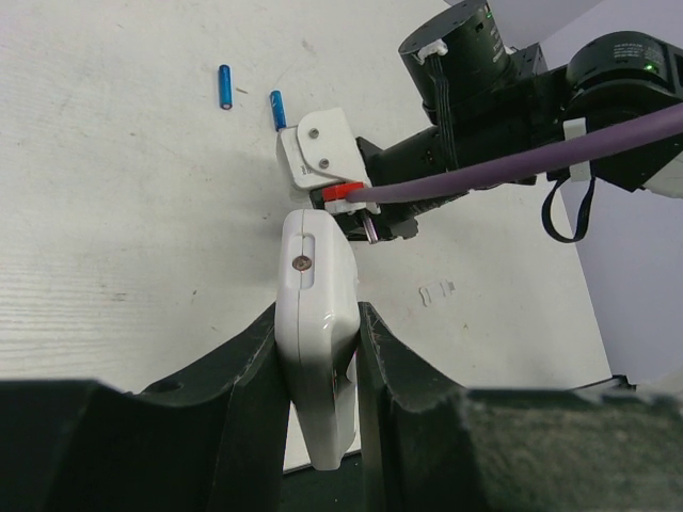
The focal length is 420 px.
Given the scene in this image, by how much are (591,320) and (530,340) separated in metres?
0.241

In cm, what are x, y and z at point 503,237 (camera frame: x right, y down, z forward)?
(25.4, -3.6, 64.8)

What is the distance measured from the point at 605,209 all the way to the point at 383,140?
1.809ft

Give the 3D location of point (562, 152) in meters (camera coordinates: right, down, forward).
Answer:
(0.073, -0.036, 0.136)

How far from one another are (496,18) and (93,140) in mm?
869

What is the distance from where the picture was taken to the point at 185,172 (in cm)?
34.7

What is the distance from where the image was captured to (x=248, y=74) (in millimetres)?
419

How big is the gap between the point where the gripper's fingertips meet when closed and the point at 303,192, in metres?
0.112

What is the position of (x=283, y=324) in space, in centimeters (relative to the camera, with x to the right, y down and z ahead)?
(-1.4, 1.5, 10.1)

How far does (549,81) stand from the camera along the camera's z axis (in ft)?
0.813

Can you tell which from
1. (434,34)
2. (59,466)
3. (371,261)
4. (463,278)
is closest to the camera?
(59,466)

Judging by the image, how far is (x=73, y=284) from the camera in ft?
0.902

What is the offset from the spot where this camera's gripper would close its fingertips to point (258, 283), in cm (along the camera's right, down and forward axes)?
(-6.4, 0.2, 21.3)

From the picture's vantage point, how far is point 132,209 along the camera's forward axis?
312 mm

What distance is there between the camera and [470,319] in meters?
0.537

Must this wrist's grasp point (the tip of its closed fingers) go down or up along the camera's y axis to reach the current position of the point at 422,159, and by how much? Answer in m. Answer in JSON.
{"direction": "up", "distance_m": 0.087}

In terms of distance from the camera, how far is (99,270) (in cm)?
28.7

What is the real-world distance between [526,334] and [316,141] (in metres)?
0.501

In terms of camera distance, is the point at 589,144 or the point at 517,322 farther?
the point at 517,322

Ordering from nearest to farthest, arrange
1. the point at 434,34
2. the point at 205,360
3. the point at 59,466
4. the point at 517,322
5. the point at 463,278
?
the point at 59,466, the point at 205,360, the point at 434,34, the point at 463,278, the point at 517,322

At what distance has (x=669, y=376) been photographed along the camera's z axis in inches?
17.43

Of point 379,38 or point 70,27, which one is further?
point 379,38

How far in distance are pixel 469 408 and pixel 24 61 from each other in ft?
1.252

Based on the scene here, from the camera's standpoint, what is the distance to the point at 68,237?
28.1cm

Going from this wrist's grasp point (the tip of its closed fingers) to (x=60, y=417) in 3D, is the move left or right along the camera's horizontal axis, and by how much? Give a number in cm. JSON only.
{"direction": "left", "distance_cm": 1.6}

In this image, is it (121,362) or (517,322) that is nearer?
(121,362)

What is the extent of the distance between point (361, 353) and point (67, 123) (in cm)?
30.7
